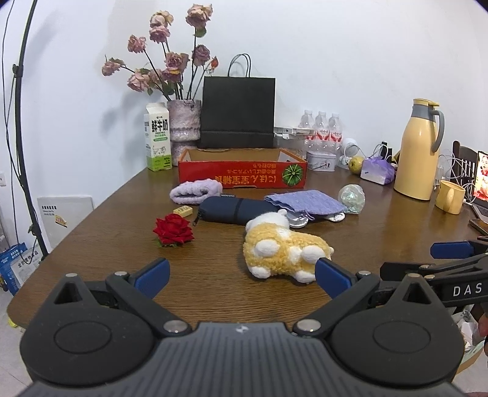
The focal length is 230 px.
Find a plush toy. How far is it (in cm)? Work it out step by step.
Position in the image: (285, 252)
Endpoints: (260, 278), (296, 232)
Span in the image = √((296 − 260)² + (278 − 232)²) = 58 px
Actual span ≈ 6.6 cm
Distance from the camera = focal length × actual span ÷ span in the image = 230 × 6.6 ÷ 58 = 26.2 cm
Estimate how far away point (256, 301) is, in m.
0.223
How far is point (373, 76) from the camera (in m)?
0.794
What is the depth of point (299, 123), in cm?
87.0
